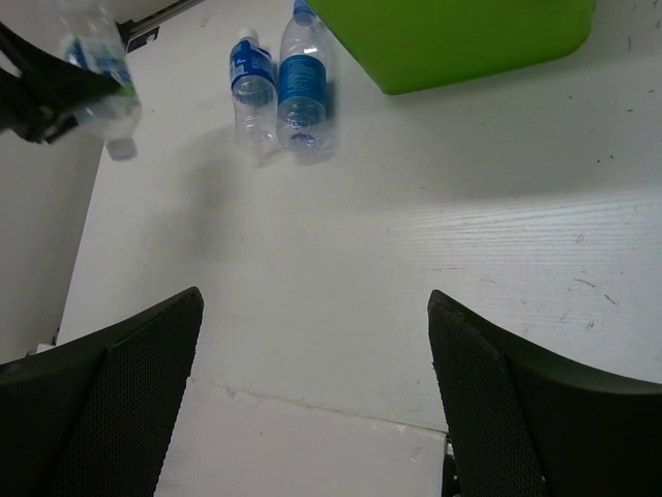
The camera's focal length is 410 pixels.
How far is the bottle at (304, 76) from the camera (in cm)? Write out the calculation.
True size ≈ 6.0 cm
Edge pixels: (279, 75), (326, 77)
Size in the image = sqrt((326 - 279)^2 + (77 - 75)^2) = 47 px
Distance from the camera = focal length * true size / size in the image = 410 * 6.0 / 47 = 52.3 cm
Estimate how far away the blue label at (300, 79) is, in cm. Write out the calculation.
True size ≈ 6.0 cm
Edge pixels: (279, 78), (325, 81)
Size in the image = sqrt((325 - 279)^2 + (81 - 78)^2) = 46 px
Distance from the camera = focal length * true size / size in the image = 410 * 6.0 / 46 = 53.5 cm
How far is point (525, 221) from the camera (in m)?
0.382
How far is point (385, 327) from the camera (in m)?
0.430
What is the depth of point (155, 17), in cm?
87.8
